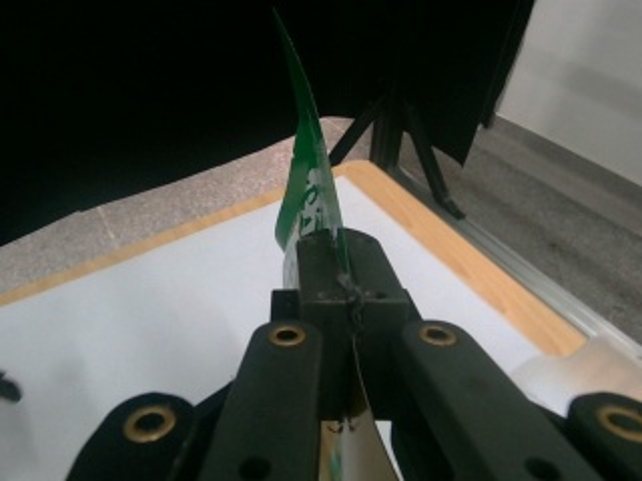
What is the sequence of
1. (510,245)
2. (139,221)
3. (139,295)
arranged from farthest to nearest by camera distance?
(139,221), (510,245), (139,295)

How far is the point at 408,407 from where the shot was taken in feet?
0.234

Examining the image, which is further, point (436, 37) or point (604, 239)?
point (604, 239)

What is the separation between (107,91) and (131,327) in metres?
0.817

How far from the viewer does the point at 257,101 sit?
129.5cm

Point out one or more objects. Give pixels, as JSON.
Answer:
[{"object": "pouch", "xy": [307, 191]}]

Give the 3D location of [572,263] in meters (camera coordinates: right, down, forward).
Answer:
(0.762, 0.070, 1.362)

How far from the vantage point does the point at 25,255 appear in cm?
139.3

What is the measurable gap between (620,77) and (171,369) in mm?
1629

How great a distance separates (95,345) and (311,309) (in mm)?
373

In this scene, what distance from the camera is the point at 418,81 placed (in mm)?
1416

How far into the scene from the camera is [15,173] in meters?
0.989

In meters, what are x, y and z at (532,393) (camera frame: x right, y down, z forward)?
(0.149, 0.109, 0.316)

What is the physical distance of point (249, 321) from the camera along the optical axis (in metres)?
0.406

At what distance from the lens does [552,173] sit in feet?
5.490

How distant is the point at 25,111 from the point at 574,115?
5.576 ft

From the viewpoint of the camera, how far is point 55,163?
3.403 feet

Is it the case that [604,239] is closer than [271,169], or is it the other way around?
[604,239]
